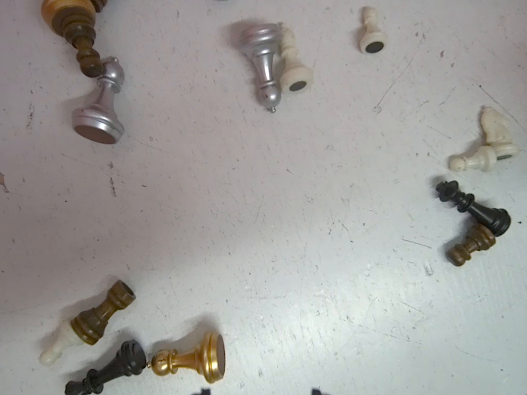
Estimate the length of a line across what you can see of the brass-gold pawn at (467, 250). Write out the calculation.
True span ~ 2.9 cm
Opposite edges: (454, 264), (488, 229)
Span in the image = sqrt((488 - 454)**2 + (264 - 229)**2) = 49 px
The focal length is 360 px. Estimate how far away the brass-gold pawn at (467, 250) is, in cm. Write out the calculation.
Depth = focal length * true span / span in the image = 360 * 2.9 / 49 = 21.3 cm
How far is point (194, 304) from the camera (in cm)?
20.7
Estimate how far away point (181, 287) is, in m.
0.21
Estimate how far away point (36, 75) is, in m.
0.19
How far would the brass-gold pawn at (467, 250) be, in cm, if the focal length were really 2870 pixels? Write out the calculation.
Depth = focal length * true span / span in the image = 2870 * 2.9 / 49 = 169.9 cm
